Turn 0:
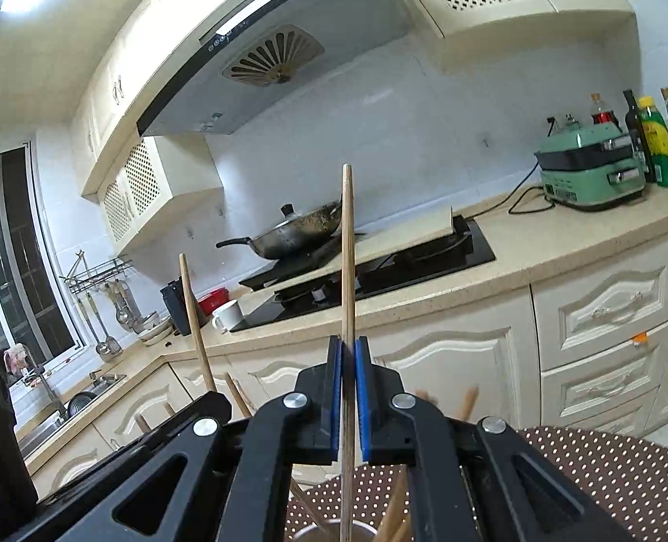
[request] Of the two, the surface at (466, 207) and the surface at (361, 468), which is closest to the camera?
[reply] The surface at (361, 468).
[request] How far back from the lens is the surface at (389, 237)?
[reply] 78.7 centimetres.
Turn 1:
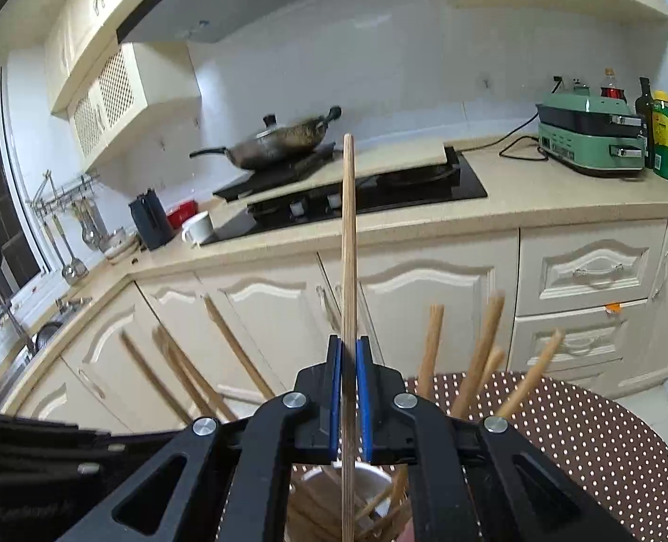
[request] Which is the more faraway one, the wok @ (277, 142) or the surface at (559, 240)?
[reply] The wok @ (277, 142).
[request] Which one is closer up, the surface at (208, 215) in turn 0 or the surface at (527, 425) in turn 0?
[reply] The surface at (527, 425) in turn 0.
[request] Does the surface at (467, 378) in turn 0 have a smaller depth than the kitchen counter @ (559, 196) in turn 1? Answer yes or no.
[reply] No.
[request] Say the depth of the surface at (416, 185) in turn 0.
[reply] 98.9 centimetres.
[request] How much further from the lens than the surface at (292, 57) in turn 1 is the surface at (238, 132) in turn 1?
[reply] 24.3 centimetres.
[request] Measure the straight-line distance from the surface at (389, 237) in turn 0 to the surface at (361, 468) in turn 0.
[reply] 60.4 centimetres.
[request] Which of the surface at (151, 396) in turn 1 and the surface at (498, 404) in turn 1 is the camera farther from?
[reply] The surface at (151, 396) in turn 1.
